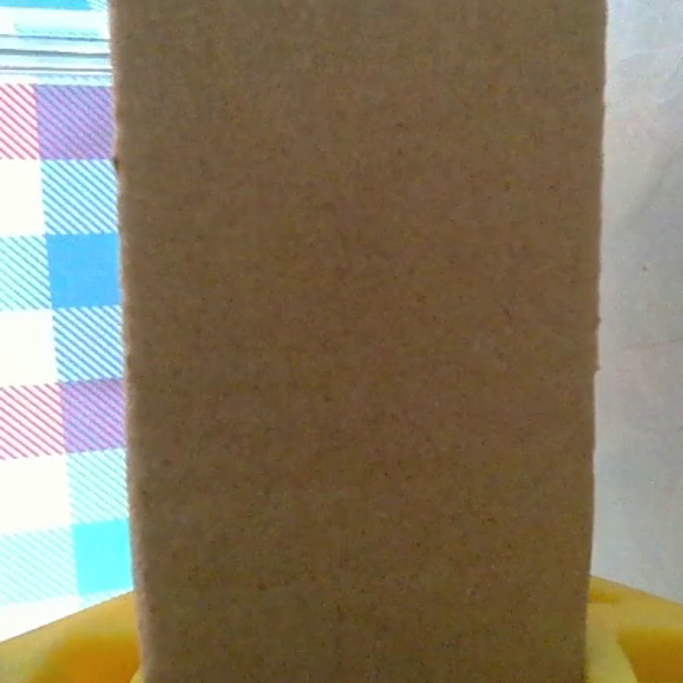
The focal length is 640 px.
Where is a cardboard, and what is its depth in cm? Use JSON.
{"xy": [361, 147], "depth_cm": 5.4}
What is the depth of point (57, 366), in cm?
75.5
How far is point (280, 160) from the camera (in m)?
0.05
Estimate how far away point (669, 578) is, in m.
0.23
